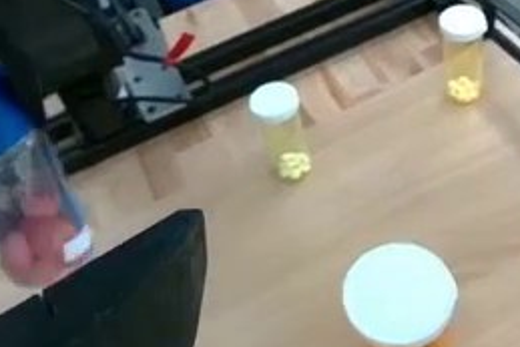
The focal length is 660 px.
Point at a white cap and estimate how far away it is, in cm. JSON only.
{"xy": [398, 283], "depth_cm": 26.4}
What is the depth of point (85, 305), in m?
0.071
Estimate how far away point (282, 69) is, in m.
0.667
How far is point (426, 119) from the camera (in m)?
0.410
